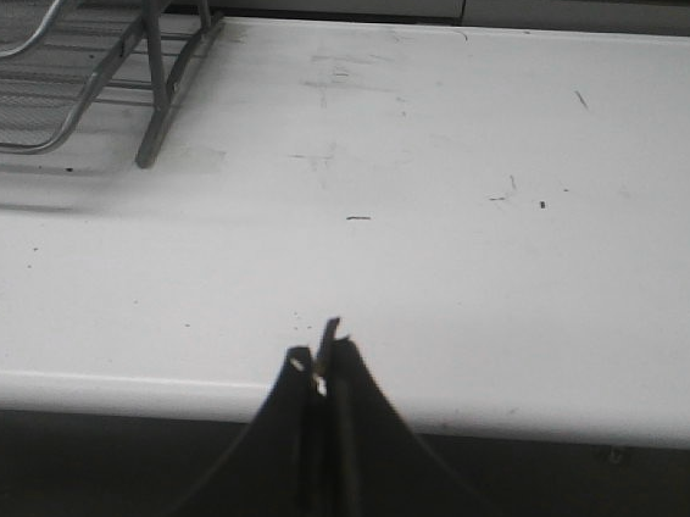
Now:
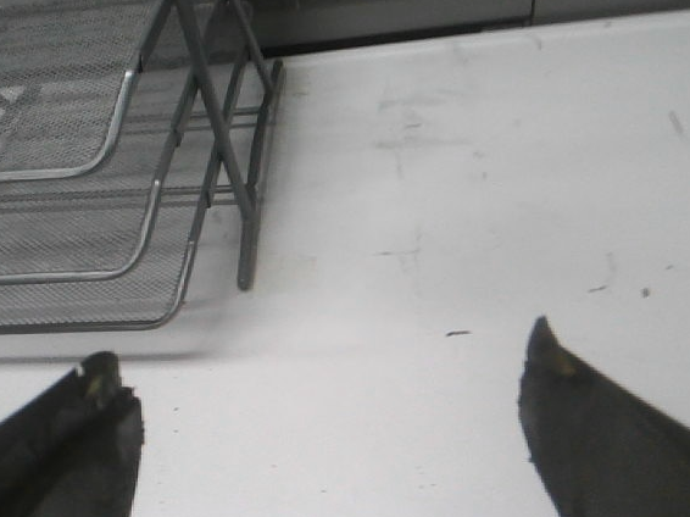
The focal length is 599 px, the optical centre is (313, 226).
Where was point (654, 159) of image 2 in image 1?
[559, 119]
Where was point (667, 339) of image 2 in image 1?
[560, 239]
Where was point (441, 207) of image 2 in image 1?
[358, 130]
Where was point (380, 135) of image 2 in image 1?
[308, 77]
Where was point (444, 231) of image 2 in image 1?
[357, 146]
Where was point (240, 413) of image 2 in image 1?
[110, 258]
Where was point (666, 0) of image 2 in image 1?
[579, 22]
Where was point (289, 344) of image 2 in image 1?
[179, 211]
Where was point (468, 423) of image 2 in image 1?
[356, 285]
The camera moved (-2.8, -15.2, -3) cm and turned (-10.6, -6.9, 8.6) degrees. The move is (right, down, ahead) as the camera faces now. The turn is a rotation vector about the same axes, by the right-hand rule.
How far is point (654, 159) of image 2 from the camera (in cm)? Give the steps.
Same point in image 1: (559, 119)
Lens distortion: small
With the camera's turn undone = (559, 119) rotated by (10.6, 6.9, -8.6) degrees = (636, -58)
Disparity in y = -58 - 159 = -217 px
Pixels from centre = -58 - 226 = -284 px
Depth = (focal length * move down - pixels from centre * move ahead) / disparity = (599 * (-15.2) - (-284) * (-3)) / (-217) = (-9104.8 - 852) / (-217) = -9956.8 / (-217) = 45.9 cm
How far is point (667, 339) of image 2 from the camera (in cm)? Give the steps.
Same point in image 1: (560, 239)
Lens distortion: small
With the camera's turn undone = (560, 239) rotated by (10.6, 6.9, -8.6) degrees = (646, 79)
Disparity in y = 79 - 339 = -260 px
Pixels from centre = 79 - 226 = -147 px
Depth = (focal length * move down - pixels from centre * move ahead) / disparity = (599 * (-15.2) - (-147) * (-3)) / (-260) = (-9104.8 - 441) / (-260) = -9545.8 / (-260) = 36.7 cm
